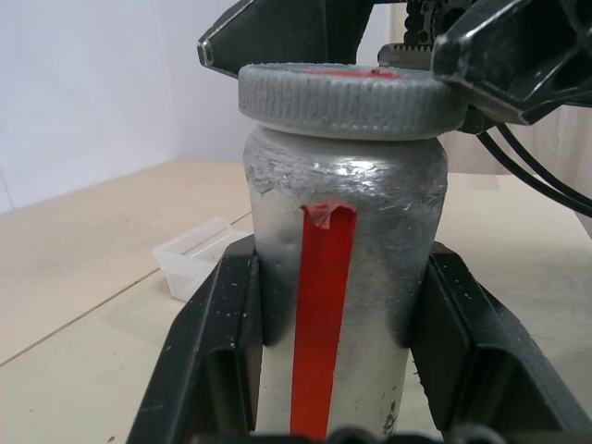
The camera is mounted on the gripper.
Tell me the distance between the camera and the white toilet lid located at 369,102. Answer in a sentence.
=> I'd need a view that shows the white toilet lid, and this one doesn't.
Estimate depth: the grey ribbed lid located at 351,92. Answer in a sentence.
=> The distance from the camera to the grey ribbed lid located at 351,92 is 57 mm.
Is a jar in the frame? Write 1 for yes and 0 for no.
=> 1
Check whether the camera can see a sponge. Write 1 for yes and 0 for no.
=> 0
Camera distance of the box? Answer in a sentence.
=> Seen from the camera, the box lies at a depth of 282 mm.
